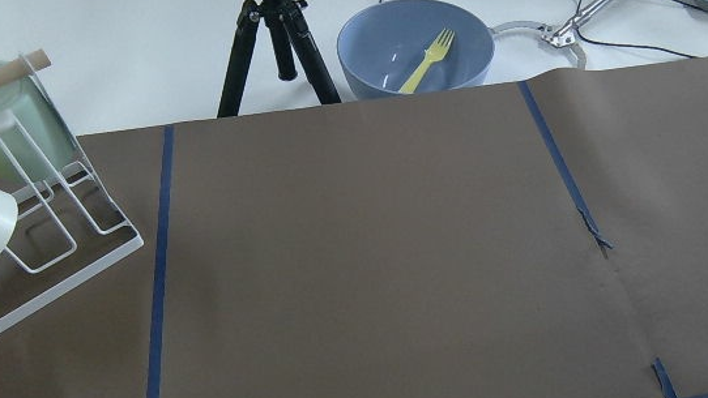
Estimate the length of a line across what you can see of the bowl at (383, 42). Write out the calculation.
Real size ≈ 19.3 cm
Edges: (339, 54), (492, 36)
Size in the image = √((492 - 339)² + (54 - 36)²) = 154 px
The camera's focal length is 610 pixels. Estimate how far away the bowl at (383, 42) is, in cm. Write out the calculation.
Distance from the camera = focal length × real size / size in the image = 610 × 19.3 / 154 = 76.4 cm
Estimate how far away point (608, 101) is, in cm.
67.9
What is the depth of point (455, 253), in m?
0.557
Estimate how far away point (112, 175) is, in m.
0.612
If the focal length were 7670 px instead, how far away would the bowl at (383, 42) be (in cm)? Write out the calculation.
Distance from the camera = focal length × real size / size in the image = 7670 × 19.3 / 154 = 961.2 cm
